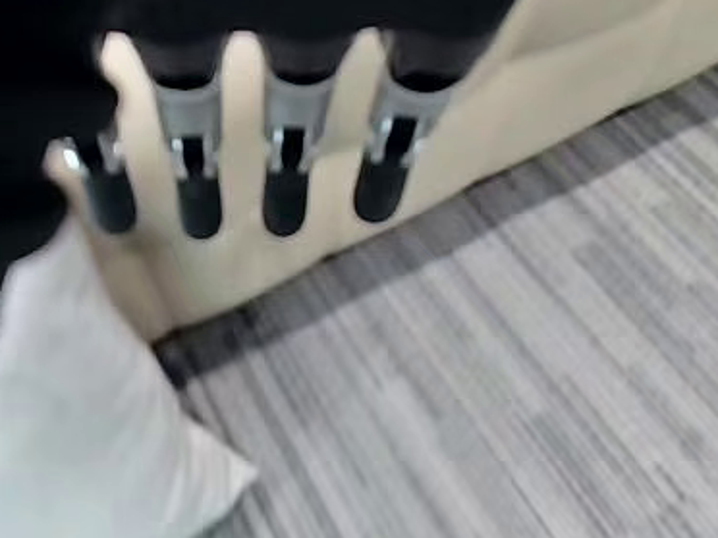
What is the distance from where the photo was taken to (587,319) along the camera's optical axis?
0.715 metres

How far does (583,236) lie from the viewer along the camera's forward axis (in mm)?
775

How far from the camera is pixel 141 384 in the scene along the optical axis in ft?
1.449

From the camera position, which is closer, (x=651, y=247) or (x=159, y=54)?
(x=159, y=54)

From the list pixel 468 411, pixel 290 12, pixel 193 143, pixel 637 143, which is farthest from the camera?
pixel 637 143

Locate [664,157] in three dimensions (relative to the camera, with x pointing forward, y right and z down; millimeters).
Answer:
(844, 357, -129)

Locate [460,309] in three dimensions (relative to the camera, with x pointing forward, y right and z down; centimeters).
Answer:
(71.4, 10.9, 4.7)

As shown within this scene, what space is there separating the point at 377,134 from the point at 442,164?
0.500 metres

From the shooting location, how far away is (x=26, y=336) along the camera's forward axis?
34.9cm

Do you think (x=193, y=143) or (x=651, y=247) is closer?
(x=193, y=143)

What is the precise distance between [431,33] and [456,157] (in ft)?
1.845

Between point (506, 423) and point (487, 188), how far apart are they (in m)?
0.304

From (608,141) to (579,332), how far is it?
11.01 inches

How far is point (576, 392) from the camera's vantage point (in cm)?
66.5

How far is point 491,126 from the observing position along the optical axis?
63.5cm

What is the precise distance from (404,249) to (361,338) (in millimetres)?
131

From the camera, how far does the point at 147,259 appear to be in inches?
19.27

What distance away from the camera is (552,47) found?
592mm

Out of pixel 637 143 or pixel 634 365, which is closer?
pixel 634 365

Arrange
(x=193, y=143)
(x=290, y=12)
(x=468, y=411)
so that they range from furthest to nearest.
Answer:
(x=468, y=411)
(x=193, y=143)
(x=290, y=12)

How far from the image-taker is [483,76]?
56.3 centimetres

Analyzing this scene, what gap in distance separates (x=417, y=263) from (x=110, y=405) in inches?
16.81

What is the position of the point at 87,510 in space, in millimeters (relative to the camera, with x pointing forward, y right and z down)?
(423, -205, 184)
